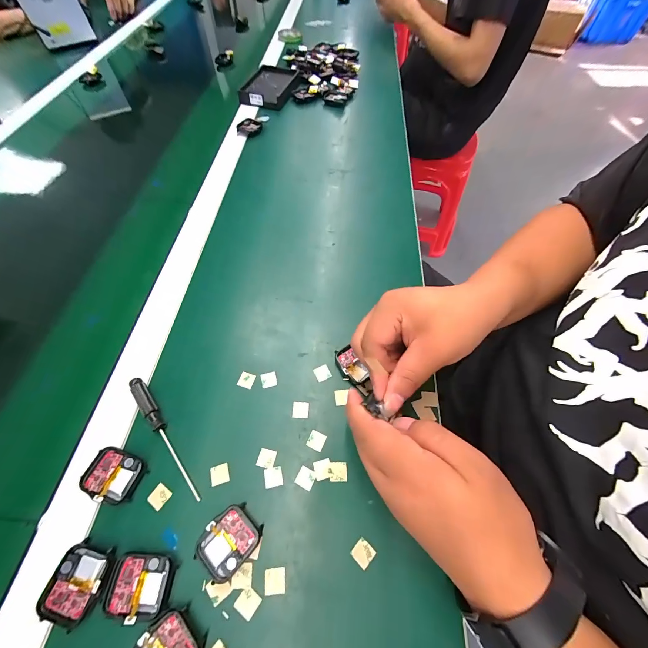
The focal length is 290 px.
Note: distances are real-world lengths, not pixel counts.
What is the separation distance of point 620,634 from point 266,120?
2.448 feet

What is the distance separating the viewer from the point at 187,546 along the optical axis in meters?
0.227

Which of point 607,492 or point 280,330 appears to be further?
point 280,330

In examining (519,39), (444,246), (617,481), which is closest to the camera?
(617,481)

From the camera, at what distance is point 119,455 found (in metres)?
0.258

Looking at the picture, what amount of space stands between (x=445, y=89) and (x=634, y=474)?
1068 millimetres

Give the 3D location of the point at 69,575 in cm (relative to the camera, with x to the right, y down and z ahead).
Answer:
(-19.1, 18.8, 21.5)

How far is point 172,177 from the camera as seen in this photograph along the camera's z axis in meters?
1.006

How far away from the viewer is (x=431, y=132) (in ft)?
3.065

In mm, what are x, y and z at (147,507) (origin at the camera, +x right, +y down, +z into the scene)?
(-149, 155, 243)

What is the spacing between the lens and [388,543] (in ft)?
0.766

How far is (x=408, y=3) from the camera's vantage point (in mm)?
734

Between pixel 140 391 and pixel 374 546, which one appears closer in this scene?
pixel 374 546

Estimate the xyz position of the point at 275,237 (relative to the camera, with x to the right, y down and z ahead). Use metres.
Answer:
(-0.085, -0.152, 0.501)

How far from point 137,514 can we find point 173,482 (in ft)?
0.107

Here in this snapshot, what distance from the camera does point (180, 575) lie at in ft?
0.717

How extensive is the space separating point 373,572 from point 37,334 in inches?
36.72

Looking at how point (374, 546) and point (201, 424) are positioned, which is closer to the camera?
point (374, 546)

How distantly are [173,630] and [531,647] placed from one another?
22.7 centimetres

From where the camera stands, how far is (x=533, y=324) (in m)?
0.293

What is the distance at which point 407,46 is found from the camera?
841 millimetres

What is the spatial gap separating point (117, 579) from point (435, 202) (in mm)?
1701

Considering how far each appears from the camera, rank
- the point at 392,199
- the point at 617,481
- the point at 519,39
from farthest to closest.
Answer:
the point at 519,39 > the point at 392,199 > the point at 617,481
